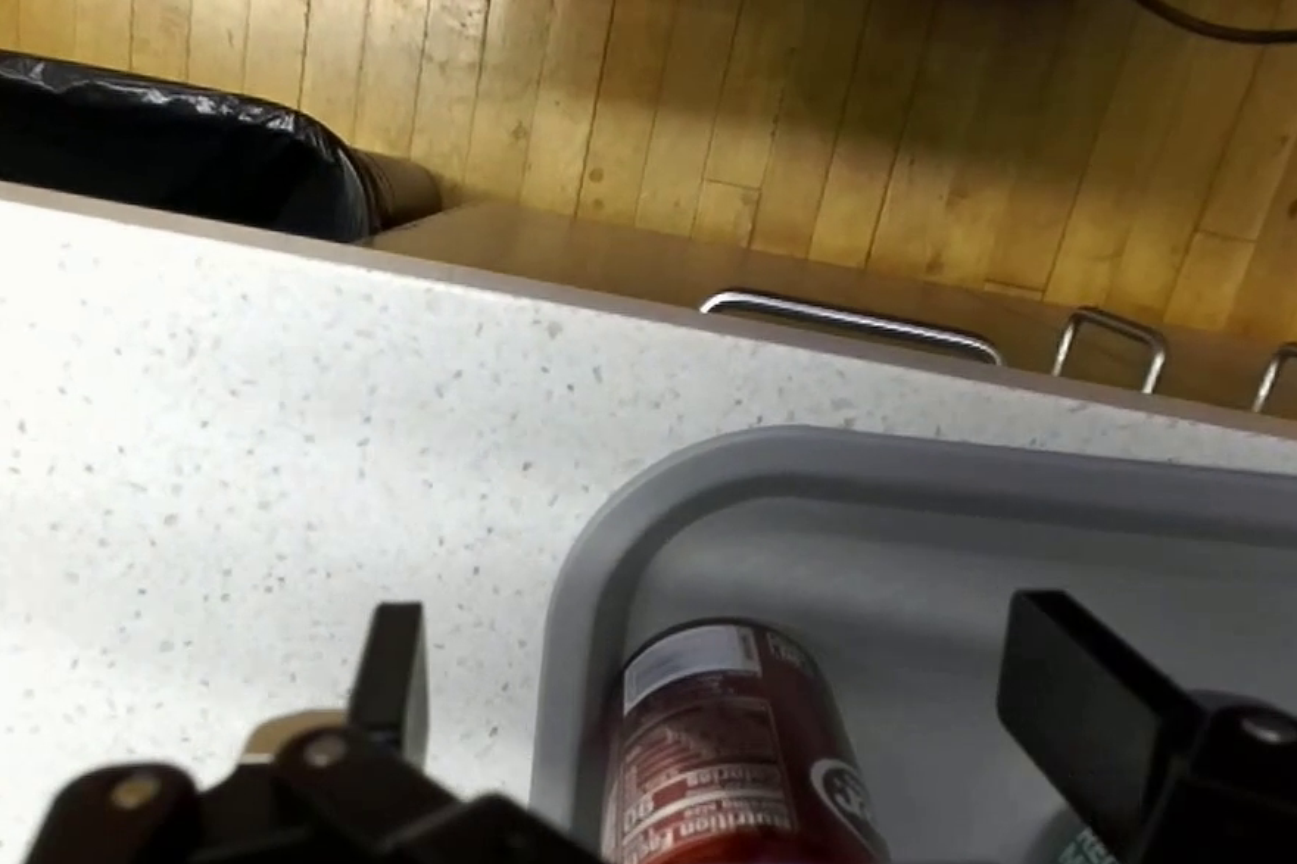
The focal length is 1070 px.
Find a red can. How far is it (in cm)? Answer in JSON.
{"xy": [735, 785], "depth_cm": 19.9}
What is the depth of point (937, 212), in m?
1.031
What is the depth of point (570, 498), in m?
0.268
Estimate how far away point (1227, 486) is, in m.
0.232
